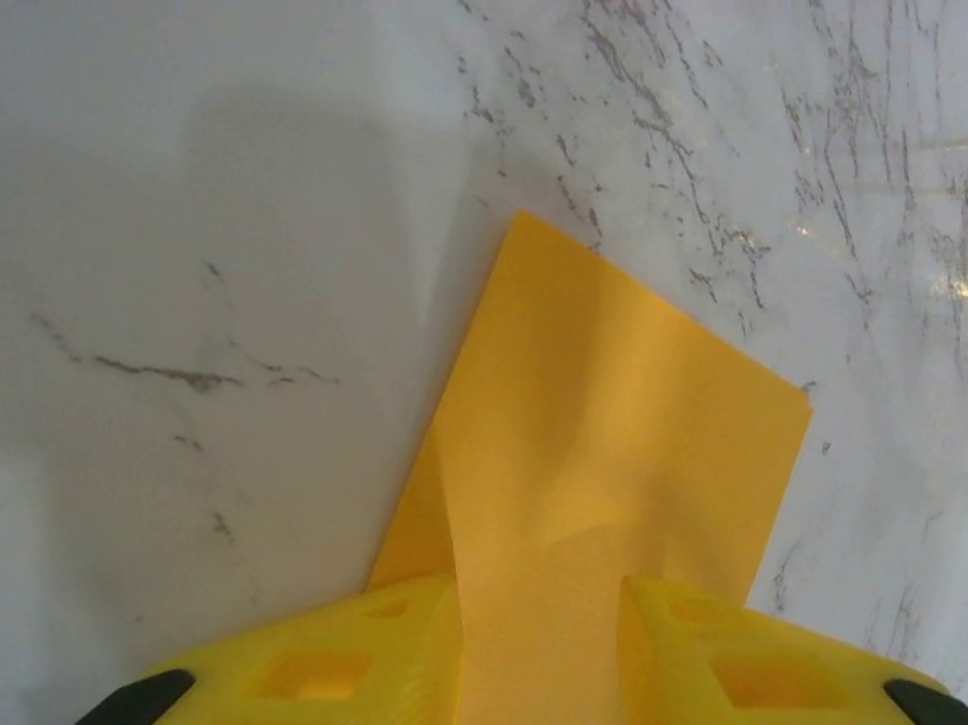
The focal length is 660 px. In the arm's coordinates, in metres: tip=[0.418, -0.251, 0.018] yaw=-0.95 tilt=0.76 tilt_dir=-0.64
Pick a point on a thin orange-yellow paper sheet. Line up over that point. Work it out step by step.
Thin orange-yellow paper sheet: at (607, 443)
Spot straight below the gripper: (509, 589)
Gap right in the picture ≈ 0.021 m
Gap up in the picture ≈ 0.018 m
Picture right, in the arm's axes = (cos(yaw), sin(yaw)) = (cos(-0.95), sin(-0.95)) = (0.582, -0.813)
Picture up, in the arm's axes = (-sin(yaw), cos(yaw)) = (0.813, 0.582)
Move = gap right · picture right + gap up · picture up = 0.021 · (0.582, -0.813) + 0.018 · (0.813, 0.582) = (0.027, -0.007) m
Goal = tip + move = (0.418, -0.251) + (0.027, -0.007) = (0.445, -0.258) m
Length of the move = √(0.027² + (-0.007)²) = 0.028 m
Lined up already (within 0.02 m)? 0.028 ≥ 0.02, so no
